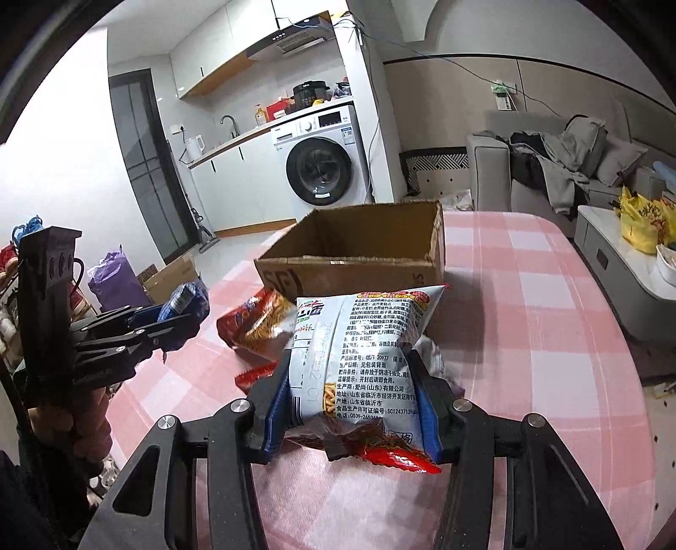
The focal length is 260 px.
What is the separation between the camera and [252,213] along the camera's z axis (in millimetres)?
2755

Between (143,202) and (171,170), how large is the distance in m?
0.580

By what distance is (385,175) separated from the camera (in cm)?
181.1

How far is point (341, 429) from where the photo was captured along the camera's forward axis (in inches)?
3.40

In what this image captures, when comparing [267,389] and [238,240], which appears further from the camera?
[238,240]

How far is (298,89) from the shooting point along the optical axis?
2.033 metres

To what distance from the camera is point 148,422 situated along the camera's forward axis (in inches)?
10.92

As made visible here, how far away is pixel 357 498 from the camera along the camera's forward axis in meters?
0.177

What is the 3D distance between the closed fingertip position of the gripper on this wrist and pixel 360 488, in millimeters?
151

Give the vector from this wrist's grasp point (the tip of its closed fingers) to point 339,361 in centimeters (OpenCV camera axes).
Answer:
(-0.5, -1.2, -3.7)

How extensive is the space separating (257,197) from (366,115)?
60.97 inches

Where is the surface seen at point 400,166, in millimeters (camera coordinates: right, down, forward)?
(489, -1210, 2247)

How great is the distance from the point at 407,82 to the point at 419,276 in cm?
273.9

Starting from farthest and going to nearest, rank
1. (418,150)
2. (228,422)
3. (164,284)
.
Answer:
(418,150)
(164,284)
(228,422)

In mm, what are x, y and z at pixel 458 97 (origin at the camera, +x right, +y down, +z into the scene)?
(1075, -1918, 1840)

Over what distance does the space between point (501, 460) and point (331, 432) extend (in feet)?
0.645

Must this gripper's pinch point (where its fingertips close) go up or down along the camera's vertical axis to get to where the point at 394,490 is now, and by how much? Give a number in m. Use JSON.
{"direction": "down", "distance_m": 0.137}

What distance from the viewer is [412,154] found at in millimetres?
2342

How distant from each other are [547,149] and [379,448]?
2.202m

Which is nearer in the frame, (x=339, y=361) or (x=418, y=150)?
(x=339, y=361)

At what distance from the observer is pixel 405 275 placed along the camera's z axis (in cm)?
25.4

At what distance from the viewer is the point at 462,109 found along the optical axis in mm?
1901

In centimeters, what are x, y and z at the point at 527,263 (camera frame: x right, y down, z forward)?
(32.8, -5.5, 39.4)

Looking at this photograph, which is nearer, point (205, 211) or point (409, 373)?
point (409, 373)

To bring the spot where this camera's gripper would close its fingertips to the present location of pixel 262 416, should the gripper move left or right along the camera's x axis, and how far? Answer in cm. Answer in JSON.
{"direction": "left", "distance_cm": 2.8}

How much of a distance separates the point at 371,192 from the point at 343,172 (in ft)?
0.890

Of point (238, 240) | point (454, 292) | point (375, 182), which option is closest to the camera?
point (454, 292)
